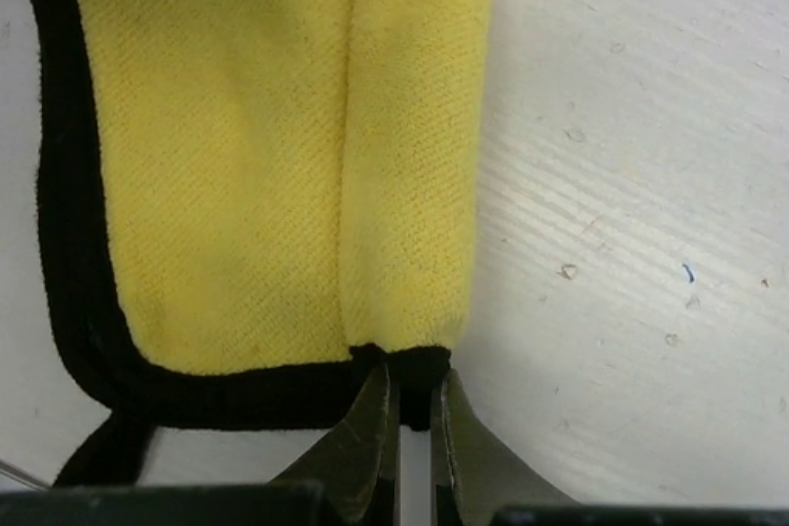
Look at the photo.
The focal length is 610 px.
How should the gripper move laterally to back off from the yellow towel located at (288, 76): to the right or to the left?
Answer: right
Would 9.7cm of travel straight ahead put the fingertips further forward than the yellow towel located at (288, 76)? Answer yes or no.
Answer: Yes
